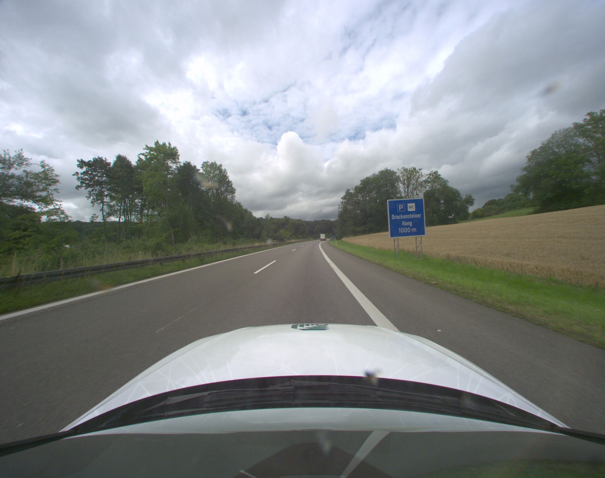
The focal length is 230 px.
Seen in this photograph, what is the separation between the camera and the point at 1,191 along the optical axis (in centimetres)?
1603

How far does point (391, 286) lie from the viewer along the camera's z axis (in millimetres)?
7130

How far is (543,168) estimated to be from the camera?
173 feet

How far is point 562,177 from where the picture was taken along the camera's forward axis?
163ft

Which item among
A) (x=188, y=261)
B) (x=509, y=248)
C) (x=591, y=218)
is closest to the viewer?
(x=188, y=261)

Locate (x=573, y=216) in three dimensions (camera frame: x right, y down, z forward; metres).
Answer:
(36.72, -2.89, 31.13)

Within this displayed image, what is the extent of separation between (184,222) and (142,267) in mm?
30679

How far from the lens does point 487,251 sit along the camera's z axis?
15.7 metres

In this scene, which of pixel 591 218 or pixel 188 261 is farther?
pixel 591 218

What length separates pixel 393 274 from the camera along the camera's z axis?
954cm

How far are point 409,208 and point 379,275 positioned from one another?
1075cm

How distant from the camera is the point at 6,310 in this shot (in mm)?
5041

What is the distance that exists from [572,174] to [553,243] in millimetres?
54557

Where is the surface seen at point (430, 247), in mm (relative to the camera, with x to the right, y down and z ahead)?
(12773, 949, 23297)

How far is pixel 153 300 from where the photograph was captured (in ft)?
18.9

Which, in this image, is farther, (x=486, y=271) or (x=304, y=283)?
(x=486, y=271)

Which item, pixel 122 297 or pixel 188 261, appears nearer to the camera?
pixel 122 297

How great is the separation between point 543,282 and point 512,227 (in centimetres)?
2757

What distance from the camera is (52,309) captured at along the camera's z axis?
517cm

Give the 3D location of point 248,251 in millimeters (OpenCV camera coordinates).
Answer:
(-6413, 1484, 25055)

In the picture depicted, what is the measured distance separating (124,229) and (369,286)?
65054 millimetres

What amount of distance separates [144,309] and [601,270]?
14749 millimetres

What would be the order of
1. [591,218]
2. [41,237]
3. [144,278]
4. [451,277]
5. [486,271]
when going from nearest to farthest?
[451,277], [144,278], [486,271], [591,218], [41,237]
